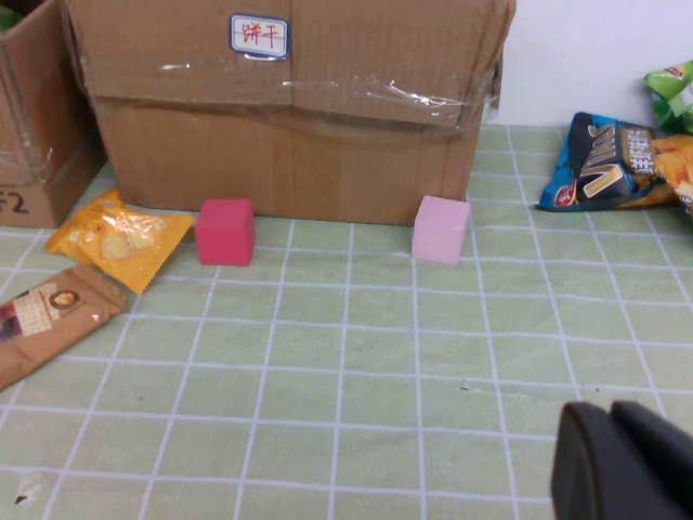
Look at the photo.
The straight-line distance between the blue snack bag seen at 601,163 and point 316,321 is 29.7cm.
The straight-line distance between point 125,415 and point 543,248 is 34.5cm.
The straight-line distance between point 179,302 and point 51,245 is 11.4cm.
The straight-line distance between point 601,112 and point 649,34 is 8.7cm.
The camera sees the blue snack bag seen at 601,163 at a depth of 57.7cm.
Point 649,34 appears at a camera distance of 64.1cm.
